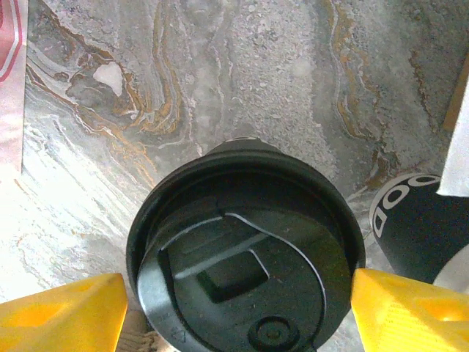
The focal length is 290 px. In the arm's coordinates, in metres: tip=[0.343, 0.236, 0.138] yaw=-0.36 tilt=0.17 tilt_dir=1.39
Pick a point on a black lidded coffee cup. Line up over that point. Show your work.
Black lidded coffee cup: pixel (241, 242)
Where the gripper would land: (238, 284)
Gap right in the picture ≈ 0.001 m
Gap up in the picture ≈ 0.017 m
Picture right, in the arm's axes = (cos(yaw), sin(yaw)) = (cos(-0.36), sin(-0.36)) = (0.936, -0.352)
Picture up, in the arm's axes = (-sin(yaw), cos(yaw)) = (0.352, 0.936)
Move = gap right * picture right + gap up * picture up = 0.001 * (0.936, -0.352) + 0.017 * (0.352, 0.936) = (0.007, 0.016) m
Goal = tip + move = (0.343, 0.236) + (0.007, 0.016) = (0.350, 0.252) m
Distance to move = sqrt(0.007^2 + 0.016^2) = 0.017 m
Lined up to begin with (within 0.02 m)? 0.017 < 0.02, so yes
